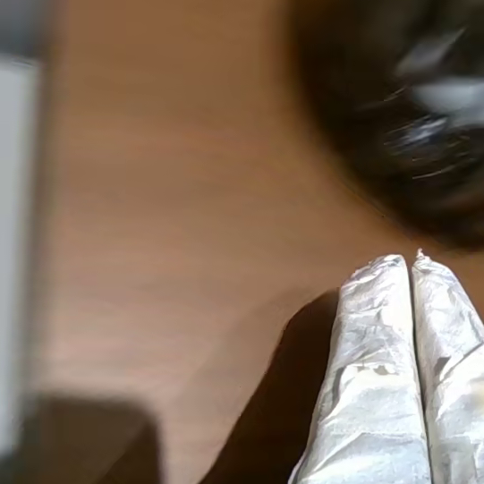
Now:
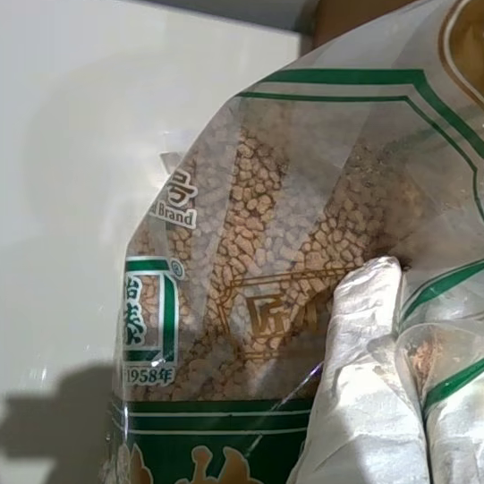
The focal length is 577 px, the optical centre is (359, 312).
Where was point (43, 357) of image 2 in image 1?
out of view
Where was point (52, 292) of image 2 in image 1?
out of view
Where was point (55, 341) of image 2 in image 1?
out of view
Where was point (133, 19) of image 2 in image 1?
out of view
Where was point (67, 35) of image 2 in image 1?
out of view
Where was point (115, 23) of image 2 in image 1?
out of view
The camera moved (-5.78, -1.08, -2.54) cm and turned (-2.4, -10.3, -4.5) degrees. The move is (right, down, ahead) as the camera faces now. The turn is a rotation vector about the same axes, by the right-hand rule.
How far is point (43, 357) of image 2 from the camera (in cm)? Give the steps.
In image 1: out of view, so can't triangulate
Depth ≈ 23.5 cm
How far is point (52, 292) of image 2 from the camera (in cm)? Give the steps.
In image 1: out of view, so can't triangulate
Depth ≈ 24.1 cm
